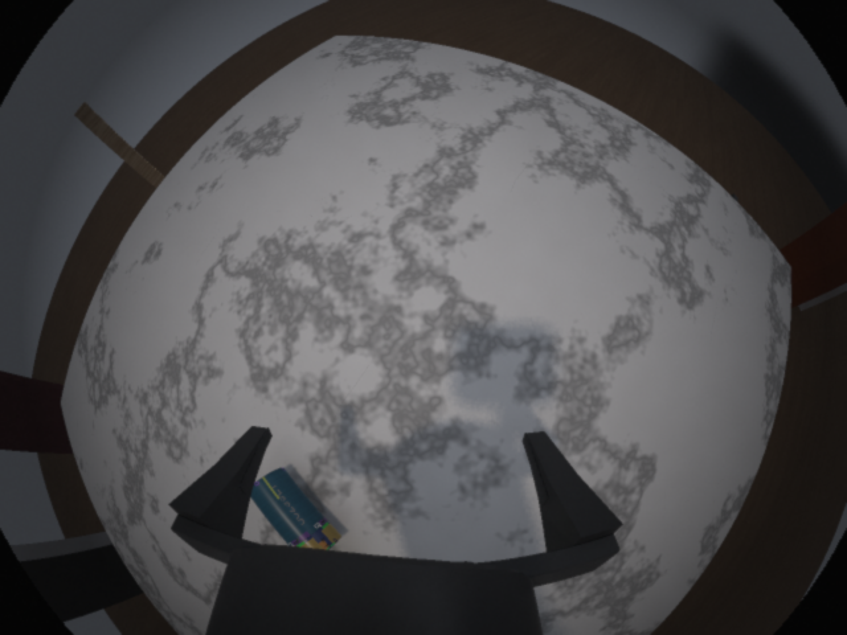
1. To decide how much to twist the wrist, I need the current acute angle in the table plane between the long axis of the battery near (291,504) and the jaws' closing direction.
47 degrees
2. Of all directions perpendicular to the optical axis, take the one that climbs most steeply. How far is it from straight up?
74 degrees
